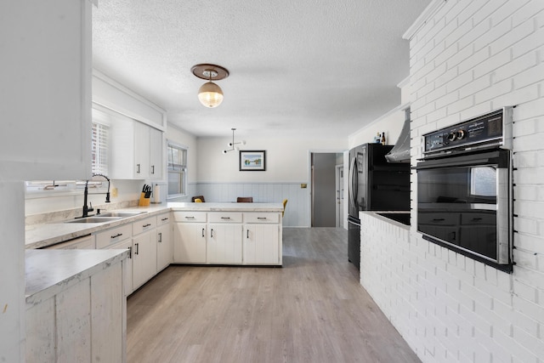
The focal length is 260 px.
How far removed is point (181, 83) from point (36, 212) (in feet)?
6.11

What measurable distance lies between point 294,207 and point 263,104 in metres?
3.37

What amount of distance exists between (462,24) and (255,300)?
268 cm

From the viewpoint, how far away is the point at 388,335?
2.05m

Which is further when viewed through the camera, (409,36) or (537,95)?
(409,36)

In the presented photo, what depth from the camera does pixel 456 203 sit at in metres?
1.40

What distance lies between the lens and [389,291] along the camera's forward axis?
227cm

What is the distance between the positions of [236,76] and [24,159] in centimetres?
246

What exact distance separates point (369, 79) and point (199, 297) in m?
2.94

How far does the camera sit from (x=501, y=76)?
1.17m

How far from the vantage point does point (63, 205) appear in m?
2.62

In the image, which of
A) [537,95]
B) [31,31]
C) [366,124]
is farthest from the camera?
[366,124]

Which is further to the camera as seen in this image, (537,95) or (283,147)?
(283,147)

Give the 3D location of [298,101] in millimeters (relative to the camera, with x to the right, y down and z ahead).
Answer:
(372, -1110, 3652)

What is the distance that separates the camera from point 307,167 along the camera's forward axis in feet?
21.6

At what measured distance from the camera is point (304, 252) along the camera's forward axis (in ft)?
14.6

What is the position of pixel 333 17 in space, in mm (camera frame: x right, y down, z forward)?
(422, -1123, 1800)

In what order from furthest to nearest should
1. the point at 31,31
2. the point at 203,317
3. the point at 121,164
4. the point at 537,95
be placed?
the point at 121,164 > the point at 203,317 > the point at 537,95 > the point at 31,31

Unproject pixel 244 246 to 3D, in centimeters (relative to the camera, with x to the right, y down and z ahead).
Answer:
(-38, 88, 359)

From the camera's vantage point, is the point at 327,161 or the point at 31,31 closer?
the point at 31,31

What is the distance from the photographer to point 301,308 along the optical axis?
249cm

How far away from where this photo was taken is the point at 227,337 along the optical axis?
6.70ft

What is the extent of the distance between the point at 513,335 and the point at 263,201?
18.7 feet
